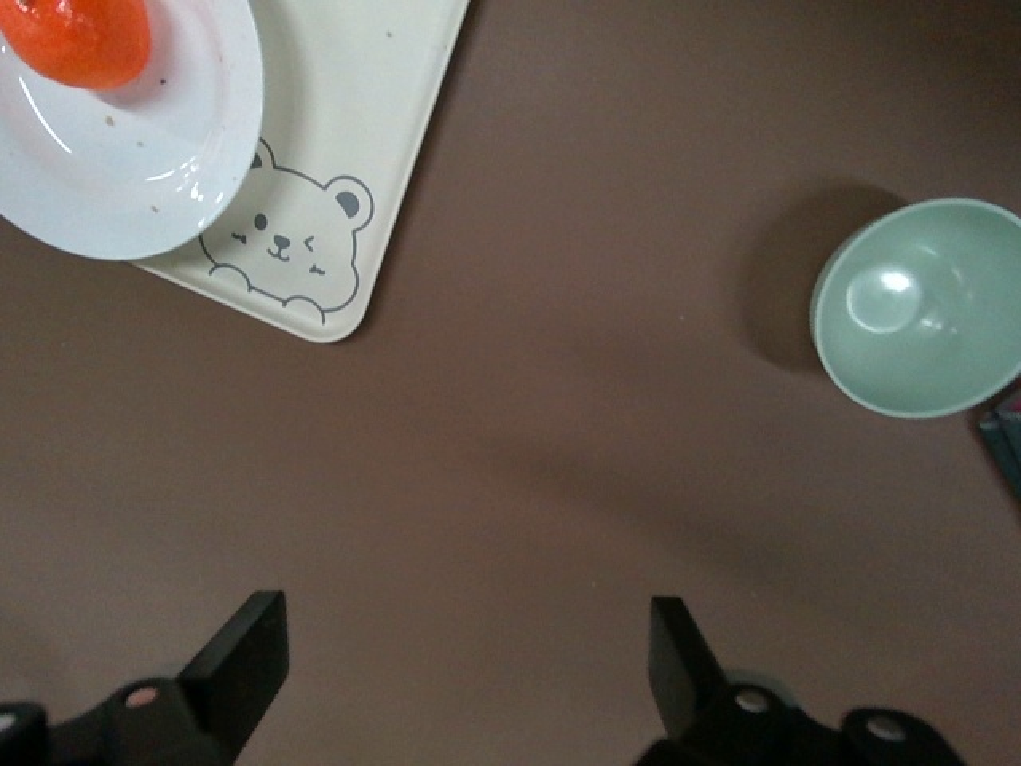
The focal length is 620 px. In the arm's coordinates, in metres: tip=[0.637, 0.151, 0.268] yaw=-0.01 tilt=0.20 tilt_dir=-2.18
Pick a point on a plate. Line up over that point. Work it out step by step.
Plate: pixel (118, 174)
Where the gripper would land: (539, 363)
Gap right in the picture ≈ -0.281 m
Gap up in the picture ≈ 0.127 m
Picture right, in the arm's axes = (cos(yaw), sin(yaw)) = (cos(-0.01), sin(-0.01)) = (1.000, -0.010)
Picture up, in the arm's axes = (-sin(yaw), cos(yaw)) = (0.010, 1.000)
Move = gap right × picture right + gap up × picture up = -0.281 × (1.000, -0.010) + 0.127 × (0.010, 1.000) = (-0.280, 0.130) m
Goal = tip + move = (0.637, 0.151) + (-0.280, 0.130) = (0.357, 0.281) m
Distance to move = √((-0.280)² + 0.130²) = 0.309 m
Lined up before the move (within 0.02 m)? 0.309 ≥ 0.02, so no
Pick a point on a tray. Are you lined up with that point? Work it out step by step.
Tray: pixel (356, 67)
Where the gripper would land: (539, 363)
Gap right in the picture ≈ -0.111 m
Gap up in the picture ≈ 0.186 m
Picture right, in the arm's axes = (cos(yaw), sin(yaw)) = (cos(-0.01), sin(-0.01)) = (1.000, -0.010)
Picture up, in the arm's axes = (-sin(yaw), cos(yaw)) = (0.010, 1.000)
Move = gap right × picture right + gap up × picture up = -0.111 × (1.000, -0.010) + 0.186 × (0.010, 1.000) = (-0.109, 0.187) m
Goal = tip + move = (0.637, 0.151) + (-0.109, 0.187) = (0.528, 0.338) m
Distance to move = √((-0.109)² + 0.187²) = 0.216 m
Lined up (within 0.02 m)? 0.216 ≥ 0.02, so no
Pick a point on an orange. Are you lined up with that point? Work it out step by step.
Orange: pixel (83, 43)
Where the gripper would land: (539, 363)
Gap right in the picture ≈ -0.248 m
Gap up in the picture ≈ 0.192 m
Picture right, in the arm's axes = (cos(yaw), sin(yaw)) = (cos(-0.01), sin(-0.01)) = (1.000, -0.010)
Picture up, in the arm's axes = (-sin(yaw), cos(yaw)) = (0.010, 1.000)
Move = gap right × picture right + gap up × picture up = -0.248 × (1.000, -0.010) + 0.192 × (0.010, 1.000) = (-0.246, 0.194) m
Goal = tip + move = (0.637, 0.151) + (-0.246, 0.194) = (0.391, 0.345) m
Distance to move = √((-0.246)² + 0.194²) = 0.313 m
Lined up (within 0.02 m)? 0.313 ≥ 0.02, so no
